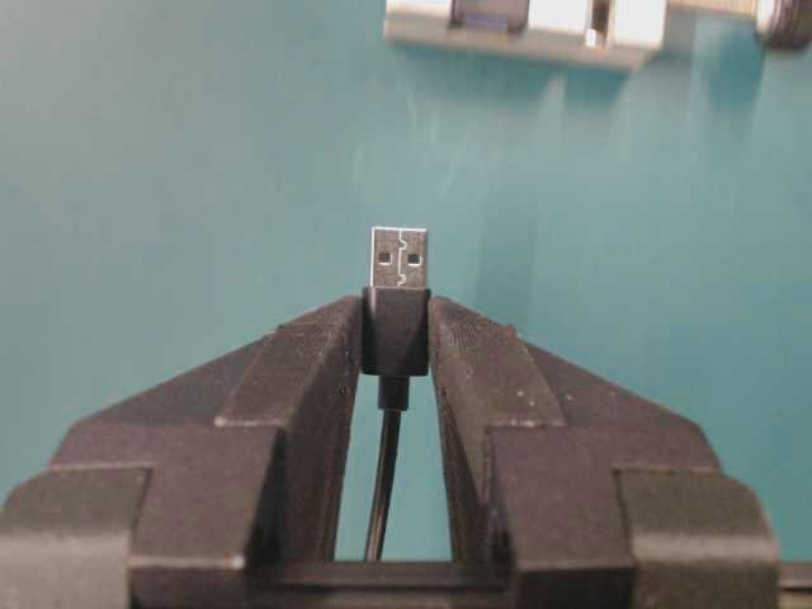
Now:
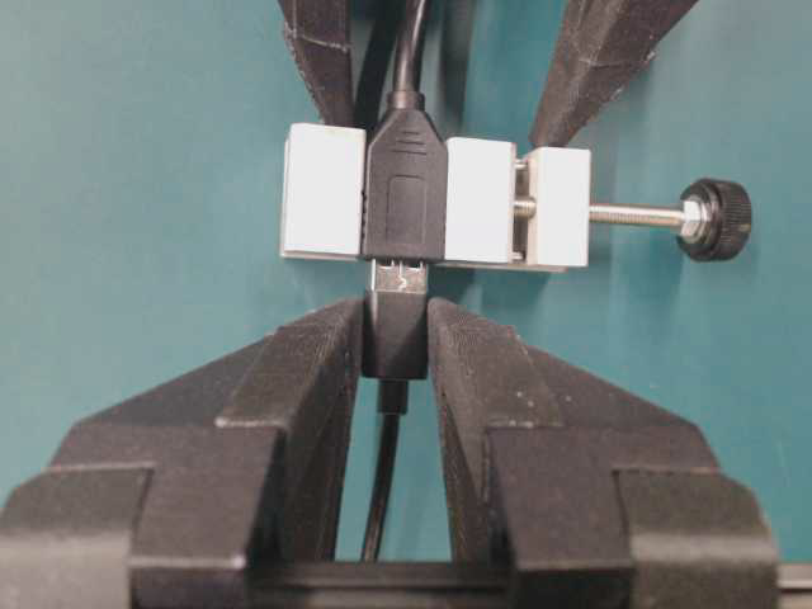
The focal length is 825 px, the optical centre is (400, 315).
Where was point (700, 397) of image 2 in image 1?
[773, 200]
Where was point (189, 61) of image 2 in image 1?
out of view
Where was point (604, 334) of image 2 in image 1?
[681, 135]
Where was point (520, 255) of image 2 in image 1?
[601, 39]
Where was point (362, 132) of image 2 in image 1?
out of view
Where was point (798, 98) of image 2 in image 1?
out of view
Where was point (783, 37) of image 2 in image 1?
out of view
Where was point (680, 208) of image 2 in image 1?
out of view
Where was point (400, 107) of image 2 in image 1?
out of view
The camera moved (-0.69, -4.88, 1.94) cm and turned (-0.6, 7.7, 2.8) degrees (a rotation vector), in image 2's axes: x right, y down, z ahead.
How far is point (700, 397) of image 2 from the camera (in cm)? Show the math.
Same point in image 1: (773, 200)
Lens distortion: small
With the camera's turn undone = (773, 200) rotated by (0.6, -7.7, -2.8) degrees = (641, 182)
Disparity in y = 182 − 397 = -215 px
Pixels from centre = 182 − 315 = -133 px
Depth = (focal length × move down − pixels from centre × move ahead) ÷ disparity = (825 × (-4.88) − (-133) × 1.94) ÷ (-215) = (-4026 − (-258.02)) ÷ (-215) = -3767.98 ÷ (-215) = 17.5 cm
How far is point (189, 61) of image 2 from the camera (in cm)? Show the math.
Same point in image 1: out of view, so can't triangulate
Depth by eye ≈ 16.0 cm
